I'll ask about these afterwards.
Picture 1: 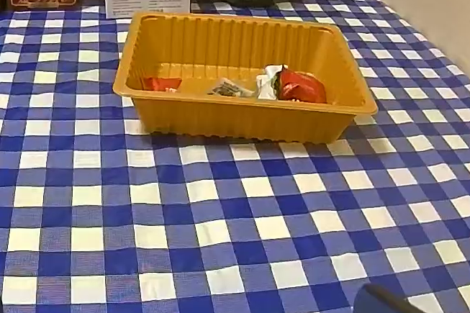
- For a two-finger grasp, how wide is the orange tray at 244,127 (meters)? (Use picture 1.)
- about 0.271 m
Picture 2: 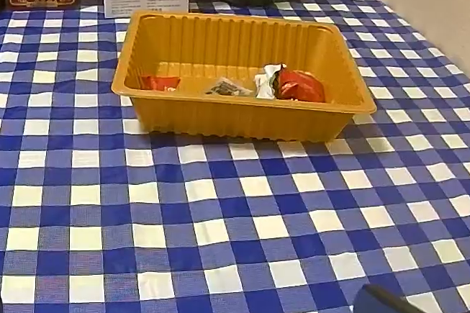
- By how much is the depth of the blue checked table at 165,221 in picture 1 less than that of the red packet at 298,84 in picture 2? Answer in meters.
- 0.139 m
